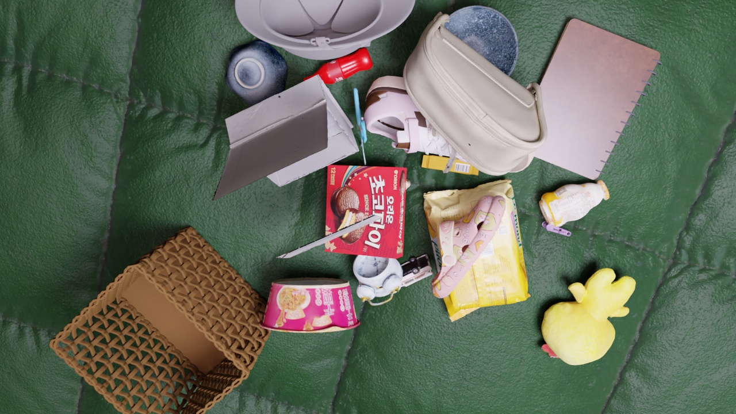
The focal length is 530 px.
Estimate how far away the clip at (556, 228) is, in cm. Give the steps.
Edges: (541, 224), (571, 235)
Actual size parallel to the image plane ≈ 5.6 cm
Size in the image = √((571 − 541)² + (235 − 224)²) = 32 px
Distance = focal length × actual size ÷ size in the image = 530 × 5.6 ÷ 32 = 92.8 cm
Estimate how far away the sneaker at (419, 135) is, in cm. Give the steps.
Edges: (371, 85), (521, 171)
Actual size parallel to the image plane ≈ 27.8 cm
Size in the image = √((521 − 371)² + (171 − 85)²) = 173 px
Distance = focal length × actual size ÷ size in the image = 530 × 27.8 ÷ 173 = 85.2 cm
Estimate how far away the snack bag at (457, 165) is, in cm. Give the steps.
Edges: (421, 162), (478, 170)
Actual size parallel to the image plane ≈ 10.1 cm
Size in the image = √((478 − 421)² + (170 − 162)²) = 58 px
Distance = focal length × actual size ÷ size in the image = 530 × 10.1 ÷ 58 = 92.3 cm
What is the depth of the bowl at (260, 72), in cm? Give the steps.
Edges: (256, 40), (256, 103)
Actual size parallel to the image plane ≈ 10.8 cm
Size in the image = 103 − 40 = 63 px
Distance = focal length × actual size ÷ size in the image = 530 × 10.8 ÷ 63 = 90.9 cm
